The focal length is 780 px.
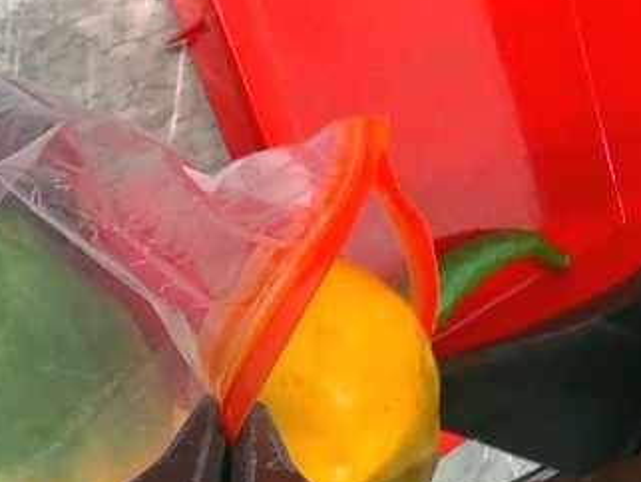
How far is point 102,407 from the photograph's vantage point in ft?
0.643

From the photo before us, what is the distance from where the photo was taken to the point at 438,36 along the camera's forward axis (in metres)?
0.451

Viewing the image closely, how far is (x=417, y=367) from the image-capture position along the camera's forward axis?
211 mm

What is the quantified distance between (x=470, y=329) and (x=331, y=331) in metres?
0.258

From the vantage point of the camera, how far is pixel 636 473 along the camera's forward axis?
0.155m

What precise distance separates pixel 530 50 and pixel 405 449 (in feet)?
1.097

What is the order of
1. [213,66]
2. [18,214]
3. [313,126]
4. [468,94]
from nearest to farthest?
[18,214], [213,66], [313,126], [468,94]

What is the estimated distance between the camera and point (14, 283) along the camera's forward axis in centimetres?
20.7

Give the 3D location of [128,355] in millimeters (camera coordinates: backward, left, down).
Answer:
(-190, 48, 28)

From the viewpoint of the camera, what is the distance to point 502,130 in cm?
47.5

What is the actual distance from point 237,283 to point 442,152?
31.6 centimetres

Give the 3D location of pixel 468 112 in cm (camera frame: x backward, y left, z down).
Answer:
(-46.2, -8.4, -7.2)

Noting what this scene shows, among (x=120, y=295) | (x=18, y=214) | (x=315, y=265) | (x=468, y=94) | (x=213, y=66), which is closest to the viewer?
(x=315, y=265)

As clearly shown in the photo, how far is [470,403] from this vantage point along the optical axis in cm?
24.2

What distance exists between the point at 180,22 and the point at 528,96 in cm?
21.8

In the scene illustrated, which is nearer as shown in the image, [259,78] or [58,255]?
[58,255]

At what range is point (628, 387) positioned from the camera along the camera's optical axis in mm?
222

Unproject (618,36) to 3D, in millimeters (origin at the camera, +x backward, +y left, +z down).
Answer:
(-465, -168, -114)

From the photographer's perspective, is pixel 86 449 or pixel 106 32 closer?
pixel 86 449

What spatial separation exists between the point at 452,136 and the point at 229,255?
312 millimetres

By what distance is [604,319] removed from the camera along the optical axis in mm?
215

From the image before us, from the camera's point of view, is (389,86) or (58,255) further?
(389,86)

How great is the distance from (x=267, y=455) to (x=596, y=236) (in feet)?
1.404
